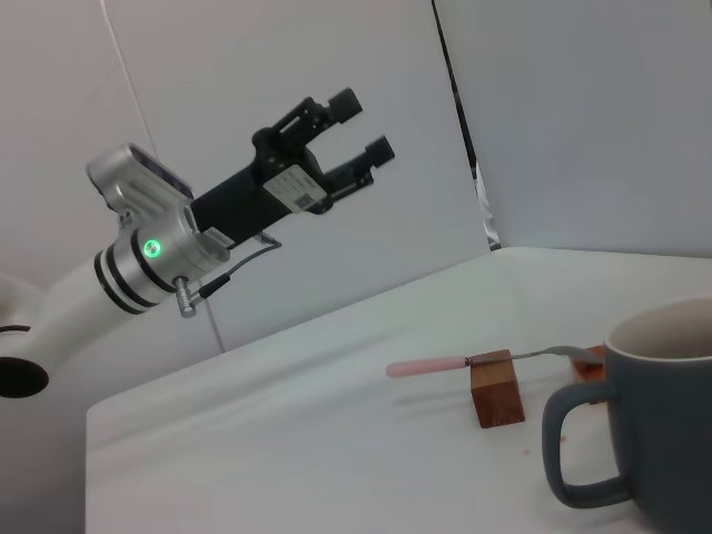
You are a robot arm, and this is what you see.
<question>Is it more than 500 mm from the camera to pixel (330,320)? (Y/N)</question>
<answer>Y</answer>
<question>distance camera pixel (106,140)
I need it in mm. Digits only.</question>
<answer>779</answer>
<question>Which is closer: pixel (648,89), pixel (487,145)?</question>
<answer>pixel (648,89)</answer>
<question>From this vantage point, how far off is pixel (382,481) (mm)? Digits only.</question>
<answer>425</answer>
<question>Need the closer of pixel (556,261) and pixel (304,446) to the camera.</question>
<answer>pixel (304,446)</answer>
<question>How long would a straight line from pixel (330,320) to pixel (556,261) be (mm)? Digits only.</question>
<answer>292</answer>
